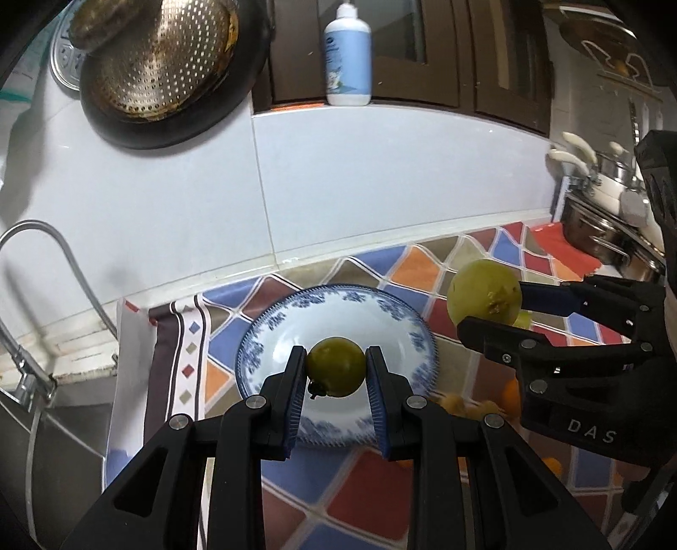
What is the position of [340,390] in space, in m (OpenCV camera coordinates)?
(0.002, 0.044, 0.105)

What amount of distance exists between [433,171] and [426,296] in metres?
0.19

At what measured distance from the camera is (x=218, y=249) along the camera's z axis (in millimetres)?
313

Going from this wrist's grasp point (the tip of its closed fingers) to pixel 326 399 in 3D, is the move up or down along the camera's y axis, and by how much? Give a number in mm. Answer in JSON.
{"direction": "down", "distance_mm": 72}

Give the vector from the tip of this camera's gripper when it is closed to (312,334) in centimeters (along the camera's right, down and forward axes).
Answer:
(-2.7, 2.0, 17.1)

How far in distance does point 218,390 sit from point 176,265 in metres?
0.17

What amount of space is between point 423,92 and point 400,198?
0.671 feet

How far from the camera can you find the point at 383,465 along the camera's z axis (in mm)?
178

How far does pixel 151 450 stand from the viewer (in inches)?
1.90

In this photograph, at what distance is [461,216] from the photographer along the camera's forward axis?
41.9cm

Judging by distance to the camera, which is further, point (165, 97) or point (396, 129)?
point (396, 129)

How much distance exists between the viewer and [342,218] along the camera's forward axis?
1.151ft

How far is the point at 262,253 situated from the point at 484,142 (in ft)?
1.34

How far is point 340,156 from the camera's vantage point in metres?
0.30

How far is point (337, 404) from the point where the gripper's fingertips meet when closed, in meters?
0.12

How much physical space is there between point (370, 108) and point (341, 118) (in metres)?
0.04

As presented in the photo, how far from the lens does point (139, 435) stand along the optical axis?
190 mm

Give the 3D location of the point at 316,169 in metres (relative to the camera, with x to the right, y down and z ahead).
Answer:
(-0.023, -0.146, 0.297)

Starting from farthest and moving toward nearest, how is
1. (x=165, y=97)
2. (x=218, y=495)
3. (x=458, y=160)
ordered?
1. (x=458, y=160)
2. (x=165, y=97)
3. (x=218, y=495)

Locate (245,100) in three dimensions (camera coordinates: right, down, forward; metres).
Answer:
(-0.099, -0.206, 0.220)

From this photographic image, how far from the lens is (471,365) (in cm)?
25.1

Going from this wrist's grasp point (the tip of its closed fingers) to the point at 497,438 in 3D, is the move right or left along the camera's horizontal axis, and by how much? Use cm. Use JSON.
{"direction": "right", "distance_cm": 4.7}

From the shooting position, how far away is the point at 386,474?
171mm

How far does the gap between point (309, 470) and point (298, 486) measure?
0.060 ft

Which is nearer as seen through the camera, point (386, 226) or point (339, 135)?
point (339, 135)

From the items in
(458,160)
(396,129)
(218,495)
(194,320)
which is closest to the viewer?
(218,495)

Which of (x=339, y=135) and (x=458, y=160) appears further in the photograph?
(x=458, y=160)
